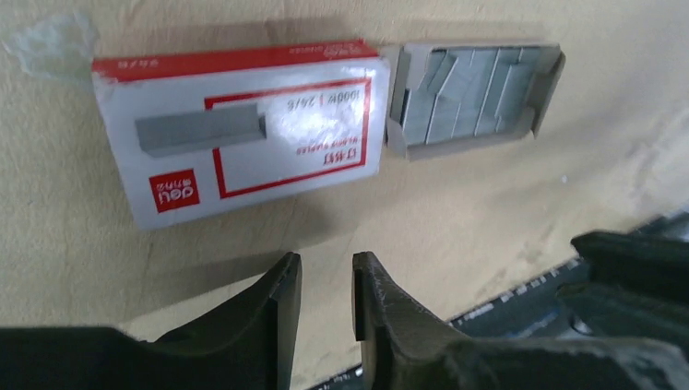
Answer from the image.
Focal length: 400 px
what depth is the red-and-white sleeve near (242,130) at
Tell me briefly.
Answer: Close to 95mm.
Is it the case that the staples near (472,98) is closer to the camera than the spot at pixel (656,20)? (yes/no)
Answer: Yes
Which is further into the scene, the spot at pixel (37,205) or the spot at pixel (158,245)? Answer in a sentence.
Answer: It's the spot at pixel (158,245).
